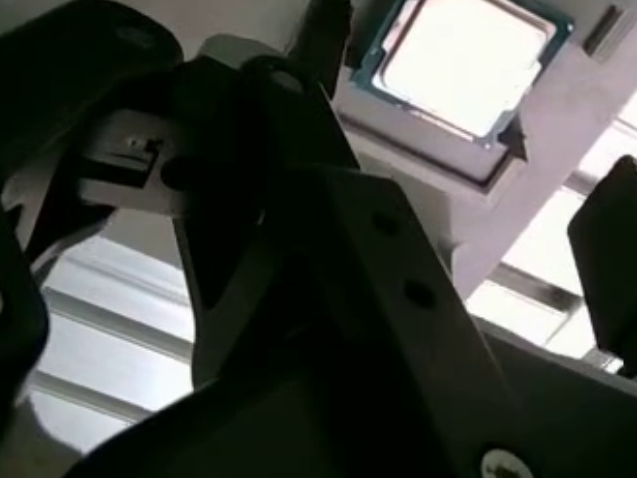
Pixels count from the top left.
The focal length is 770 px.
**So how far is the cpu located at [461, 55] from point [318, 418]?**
0.111 metres

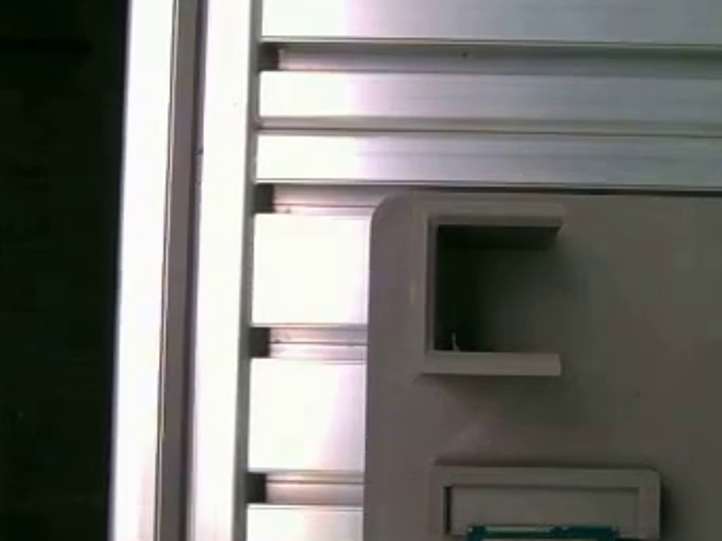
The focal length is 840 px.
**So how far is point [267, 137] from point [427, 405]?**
0.088 metres

